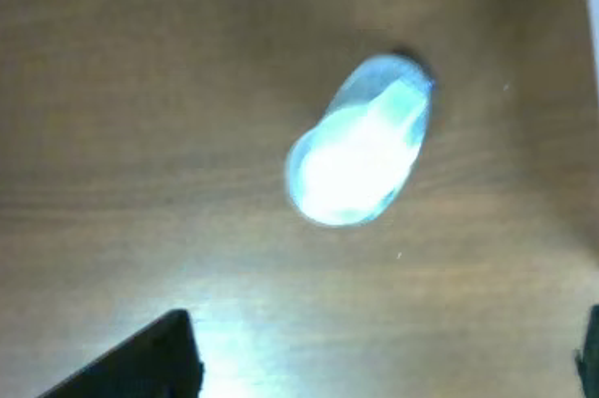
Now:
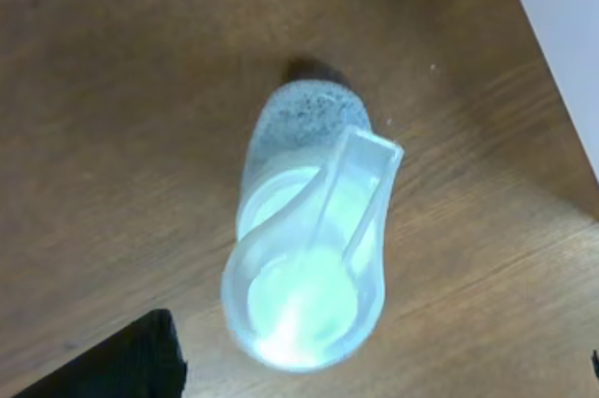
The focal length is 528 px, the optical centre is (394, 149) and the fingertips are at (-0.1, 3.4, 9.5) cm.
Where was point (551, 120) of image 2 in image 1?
[590, 165]
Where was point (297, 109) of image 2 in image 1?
[382, 73]
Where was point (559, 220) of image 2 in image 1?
[569, 251]
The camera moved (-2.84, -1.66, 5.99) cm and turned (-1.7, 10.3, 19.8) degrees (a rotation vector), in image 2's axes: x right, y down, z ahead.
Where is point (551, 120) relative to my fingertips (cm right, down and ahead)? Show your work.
Same point in image 1: (590, 165)
Lens distortion: small
Corrected for the turn = (590, 165) rotated by (1.7, -10.3, -19.8) degrees = (481, 101)
Disparity in x = 481 - 551 = -70 px
Pixels from centre = 481 - 394 = 87 px
Depth = (focal length · move right - pixels from centre · move ahead) / disparity = (528 · (-2.84) - 87 · 5.99) / (-70) = (-1499.52 - 521.13) / (-70) = -2020.65 / (-70) = 28.9 cm
Right of the camera = (x - centre x) · depth / focal length = (551 - 394) · 28.9 / 528 = 8.6 cm
Down from the camera = (y - centre y) · depth / focal length = (120 - 149) · 28.9 / 528 = -1.6 cm
From the fingertips = (right, down, depth) - fingertips = (8.6, -1.6, 28.9) - (-0.1, 3.4, 9.5) = (8.7, -5.0, 19.4) cm
Would the fingertips close on that exact spot? no
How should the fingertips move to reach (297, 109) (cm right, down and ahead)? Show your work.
Same point in image 1: (382, 73)
Lens distortion: small
Corrected for the turn = (382, 73) rotated by (1.7, -10.3, -19.8) degrees = (258, 81)
Disparity in x = 258 - 297 = -39 px
Pixels from centre = 258 - 394 = -136 px
Depth = (focal length · move right - pixels from centre · move ahead) / disparity = (528 · (-2.84) - (-136) · 5.99) / (-39) = (-1499.52 - (-814.64)) / (-39) = -684.88 / (-39) = 17.6 cm
Right of the camera = (x - centre x) · depth / focal length = (297 - 394) · 17.6 / 528 = -3.2 cm
Down from the camera = (y - centre y) · depth / focal length = (109 - 149) · 17.6 / 528 = -1.3 cm
From the fingertips = (right, down, depth) - fingertips = (-3.2, -1.3, 17.6) - (-0.1, 3.4, 9.5) = (-3.1, -4.7, 8.1) cm
Would the fingertips close on that exact spot? no
